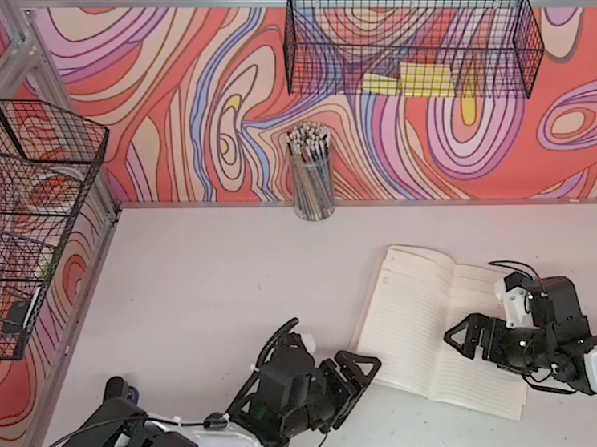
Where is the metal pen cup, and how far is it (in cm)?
(310, 155), 107.7 cm
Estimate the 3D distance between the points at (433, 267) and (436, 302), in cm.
7.7
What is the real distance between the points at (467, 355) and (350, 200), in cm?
51.7
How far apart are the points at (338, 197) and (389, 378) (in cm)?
46.6
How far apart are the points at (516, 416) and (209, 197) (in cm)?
75.9
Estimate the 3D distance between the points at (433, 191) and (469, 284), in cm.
26.6
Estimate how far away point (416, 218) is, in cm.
122.1
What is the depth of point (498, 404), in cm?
92.9
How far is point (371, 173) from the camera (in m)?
1.214
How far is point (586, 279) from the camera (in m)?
1.106
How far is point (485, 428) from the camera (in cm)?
91.7
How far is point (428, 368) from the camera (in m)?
0.954
